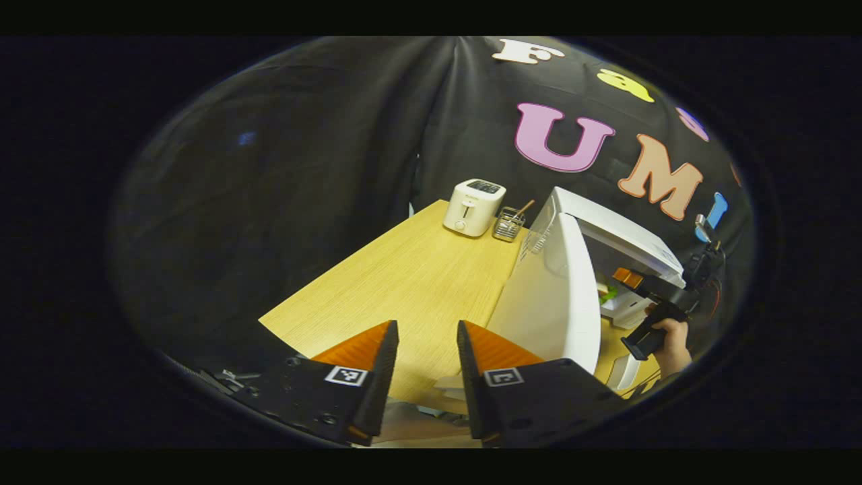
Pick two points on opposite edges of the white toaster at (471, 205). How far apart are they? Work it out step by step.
Actual size ≈ 13.0 cm
Edge pixels: (451, 197), (495, 215)
Apparent size = sqrt((495 - 451)^2 + (215 - 197)^2) = 48 px
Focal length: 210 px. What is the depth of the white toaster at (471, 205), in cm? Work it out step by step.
Distance = focal length * actual size / apparent size = 210 * 13.0 / 48 = 56.9 cm
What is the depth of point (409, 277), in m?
0.43
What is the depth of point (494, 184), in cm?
66.8
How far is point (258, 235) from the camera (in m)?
0.36
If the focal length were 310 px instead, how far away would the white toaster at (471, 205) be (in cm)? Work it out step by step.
Distance = focal length * actual size / apparent size = 310 * 13.0 / 48 = 84.0 cm
